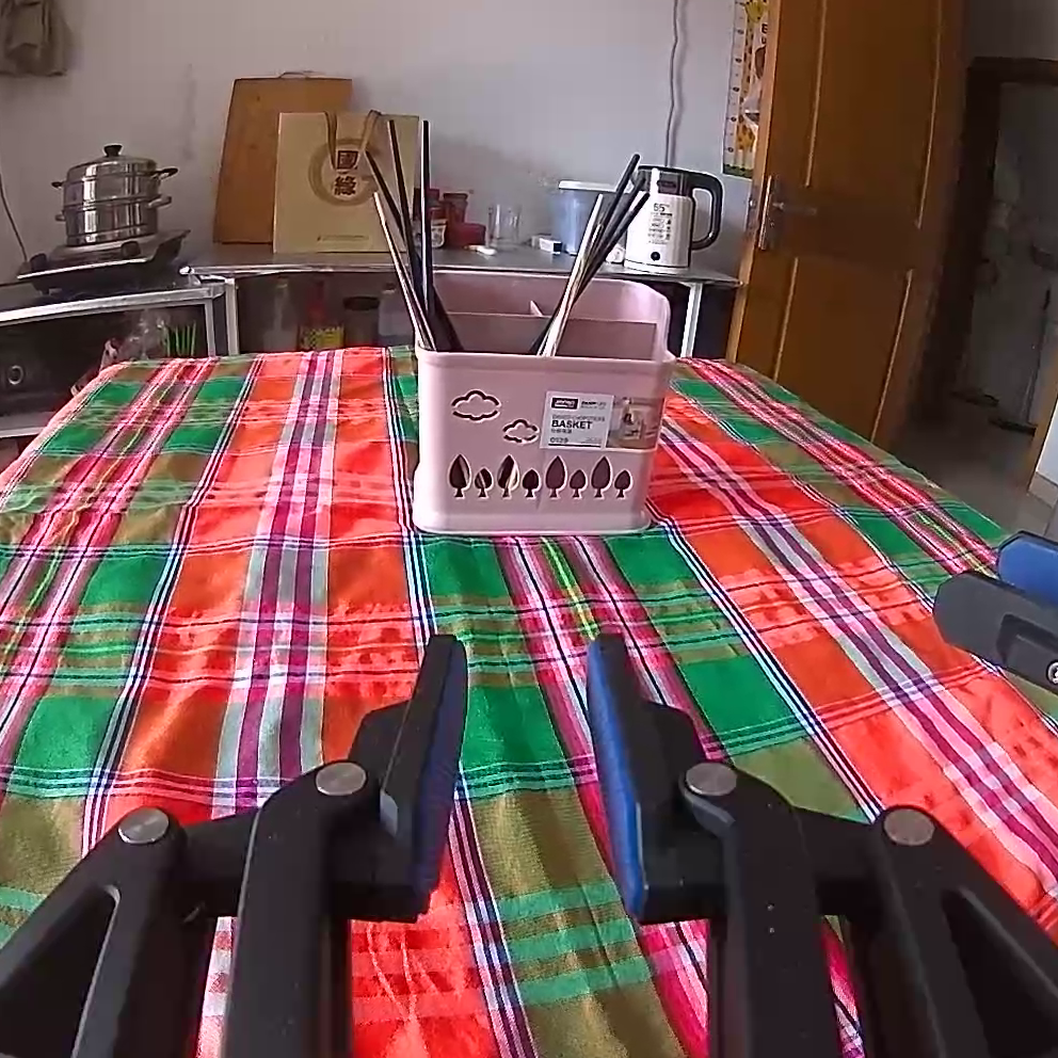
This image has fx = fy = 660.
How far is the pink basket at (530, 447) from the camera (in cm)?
37.6
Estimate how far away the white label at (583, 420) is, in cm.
38.4
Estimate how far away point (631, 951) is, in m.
0.167
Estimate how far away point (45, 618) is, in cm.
26.6
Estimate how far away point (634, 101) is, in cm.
159.6
